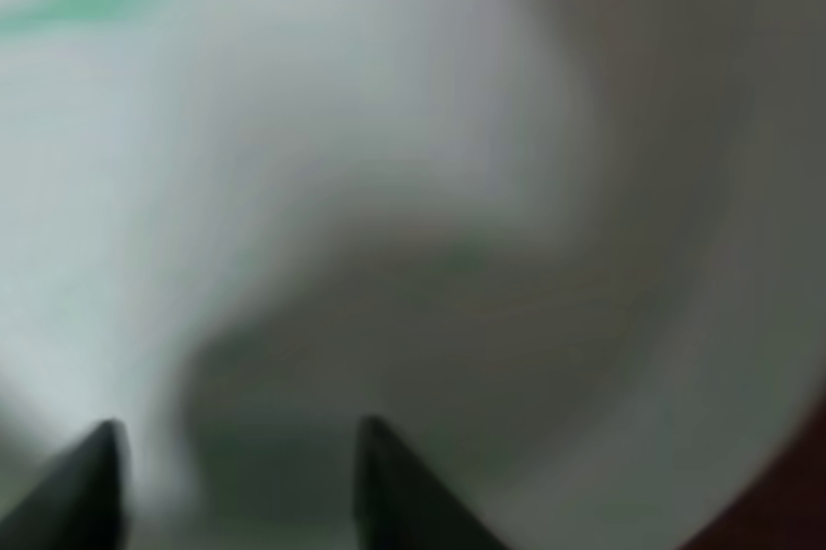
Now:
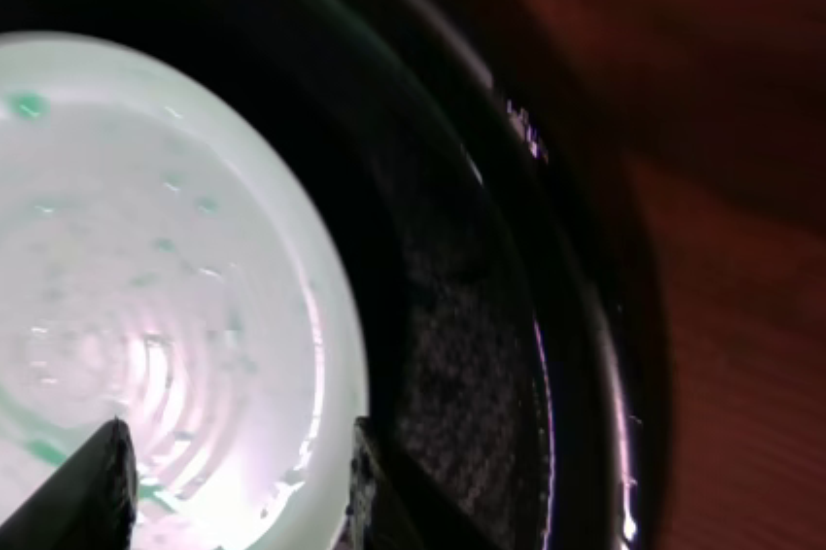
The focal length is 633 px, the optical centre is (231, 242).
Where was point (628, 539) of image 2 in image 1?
out of view
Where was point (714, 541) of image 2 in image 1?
out of view
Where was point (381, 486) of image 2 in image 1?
on the gripper
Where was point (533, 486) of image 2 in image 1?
out of view
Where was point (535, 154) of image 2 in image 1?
out of view
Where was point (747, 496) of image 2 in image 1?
out of view
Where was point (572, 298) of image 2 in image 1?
out of view
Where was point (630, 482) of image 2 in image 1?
out of view
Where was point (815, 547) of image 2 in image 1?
out of view
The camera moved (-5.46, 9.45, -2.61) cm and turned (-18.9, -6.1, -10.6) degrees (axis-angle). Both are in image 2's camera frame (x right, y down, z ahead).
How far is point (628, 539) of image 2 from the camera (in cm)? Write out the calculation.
Same point in image 1: out of view, so can't triangulate
Depth by eye ≈ 15.1 cm
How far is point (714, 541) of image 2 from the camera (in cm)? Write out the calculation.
Same point in image 1: out of view, so can't triangulate
Depth by eye ≈ 15.0 cm
